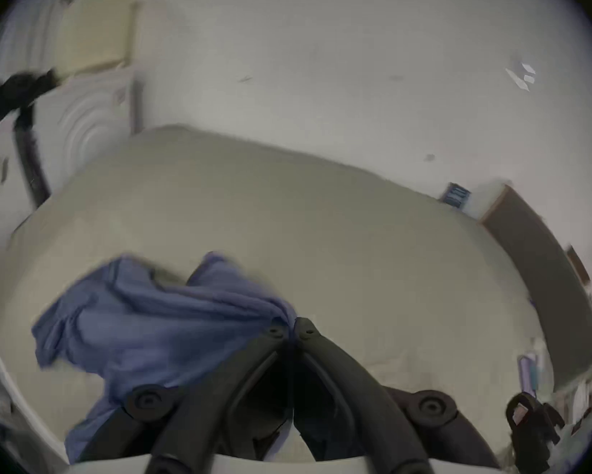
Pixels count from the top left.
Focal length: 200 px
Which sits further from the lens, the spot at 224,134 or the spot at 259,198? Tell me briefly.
Looks like the spot at 224,134.
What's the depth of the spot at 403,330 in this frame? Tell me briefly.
0.350 meters or so.
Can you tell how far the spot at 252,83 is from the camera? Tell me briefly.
The camera is 0.728 meters from the spot at 252,83.
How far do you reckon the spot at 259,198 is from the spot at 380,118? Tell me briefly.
My estimate is 0.679 meters.
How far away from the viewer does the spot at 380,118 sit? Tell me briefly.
0.771 meters from the camera.
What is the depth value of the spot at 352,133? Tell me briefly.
Around 0.838 meters.
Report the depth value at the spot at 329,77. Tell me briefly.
The depth is 0.684 meters.
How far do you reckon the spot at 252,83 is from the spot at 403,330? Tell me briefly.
Around 1.032 meters.
